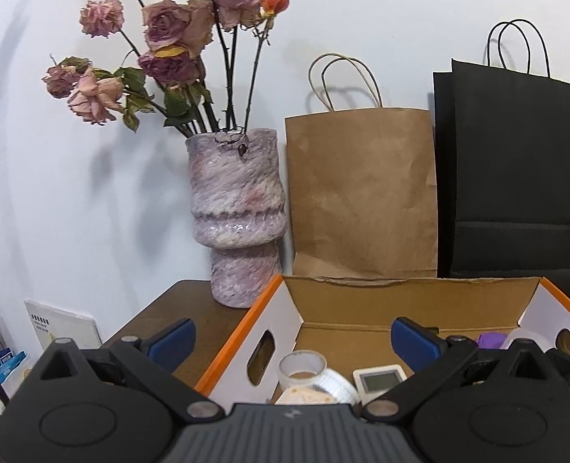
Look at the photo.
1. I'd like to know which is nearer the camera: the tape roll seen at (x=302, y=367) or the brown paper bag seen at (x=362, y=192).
the tape roll
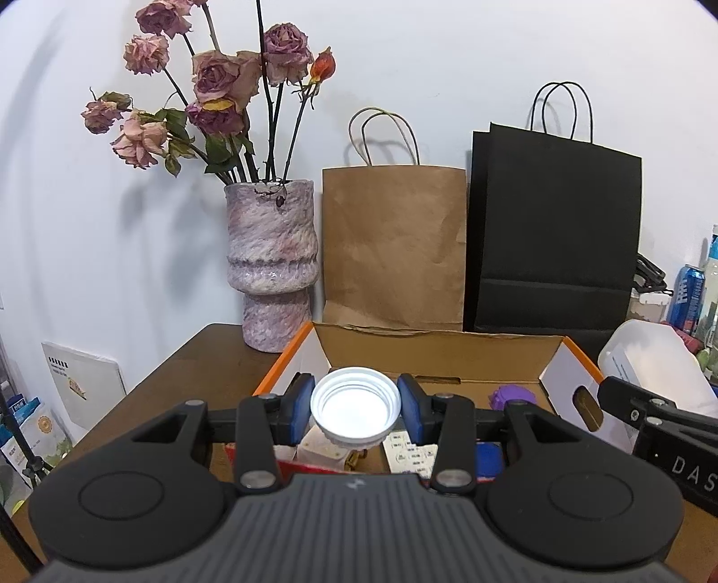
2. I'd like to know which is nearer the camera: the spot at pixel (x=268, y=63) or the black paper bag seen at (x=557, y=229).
the spot at pixel (x=268, y=63)
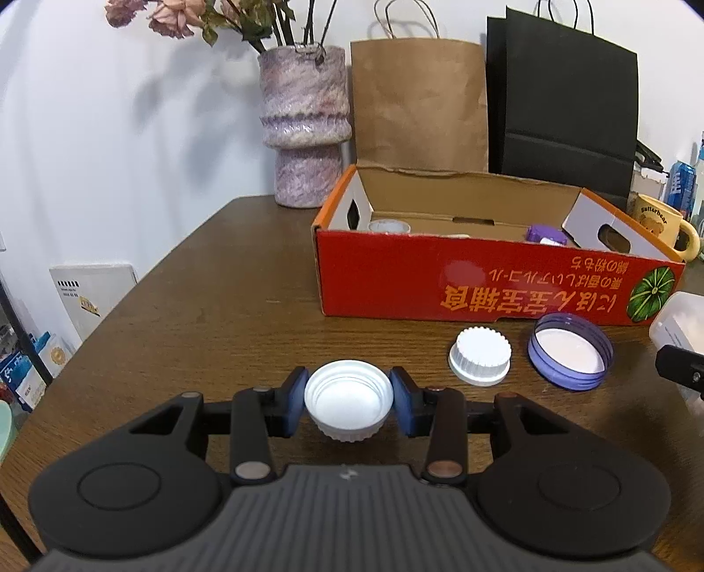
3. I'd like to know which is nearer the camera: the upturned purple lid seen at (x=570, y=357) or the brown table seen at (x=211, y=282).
the upturned purple lid
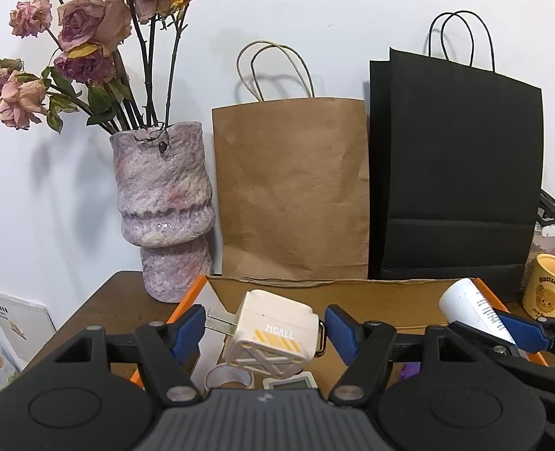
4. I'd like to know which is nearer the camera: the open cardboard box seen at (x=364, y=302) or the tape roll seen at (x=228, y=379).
the tape roll
